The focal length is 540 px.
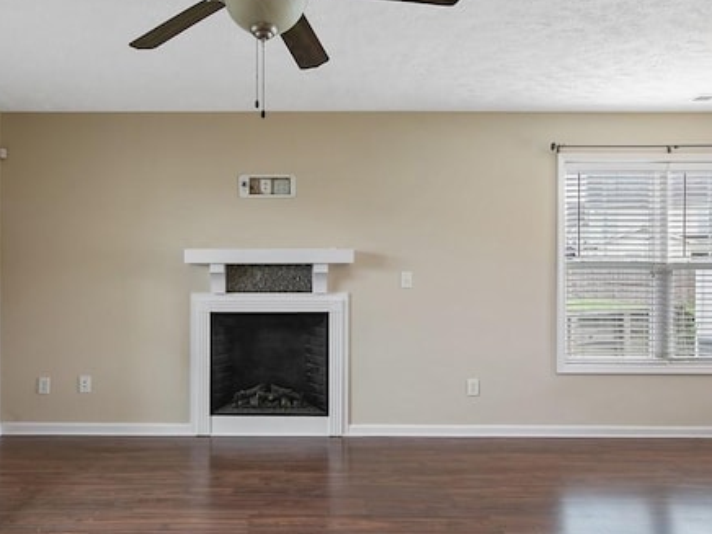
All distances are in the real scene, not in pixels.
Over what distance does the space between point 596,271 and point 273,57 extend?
284 centimetres

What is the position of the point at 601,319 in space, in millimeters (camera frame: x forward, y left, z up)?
(4263, -1813, -393)

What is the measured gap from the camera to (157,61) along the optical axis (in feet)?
9.75

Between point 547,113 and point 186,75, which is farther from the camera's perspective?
point 547,113

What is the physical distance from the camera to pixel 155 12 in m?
2.39

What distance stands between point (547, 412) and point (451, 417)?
0.71 meters

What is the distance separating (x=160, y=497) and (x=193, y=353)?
1.24 m

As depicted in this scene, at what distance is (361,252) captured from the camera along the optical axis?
4065mm

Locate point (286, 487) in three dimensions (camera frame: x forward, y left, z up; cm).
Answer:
(300, 40, -124)

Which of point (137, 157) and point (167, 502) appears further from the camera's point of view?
point (137, 157)

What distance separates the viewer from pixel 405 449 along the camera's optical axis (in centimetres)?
376

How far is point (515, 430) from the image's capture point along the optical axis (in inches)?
164

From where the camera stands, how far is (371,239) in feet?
13.4

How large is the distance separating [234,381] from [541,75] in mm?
3002

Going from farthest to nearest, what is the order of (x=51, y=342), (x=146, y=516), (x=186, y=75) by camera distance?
(x=51, y=342)
(x=186, y=75)
(x=146, y=516)

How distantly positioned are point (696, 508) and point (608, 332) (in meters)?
1.48

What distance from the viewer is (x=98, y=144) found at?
12.7ft

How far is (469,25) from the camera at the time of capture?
2.68 metres

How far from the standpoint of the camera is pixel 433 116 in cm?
412

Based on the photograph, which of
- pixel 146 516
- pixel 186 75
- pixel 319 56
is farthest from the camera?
pixel 186 75

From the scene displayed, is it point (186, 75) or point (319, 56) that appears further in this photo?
point (186, 75)

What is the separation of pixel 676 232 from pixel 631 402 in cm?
130

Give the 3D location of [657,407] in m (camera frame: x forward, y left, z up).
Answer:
(4.24, -2.20, -1.04)
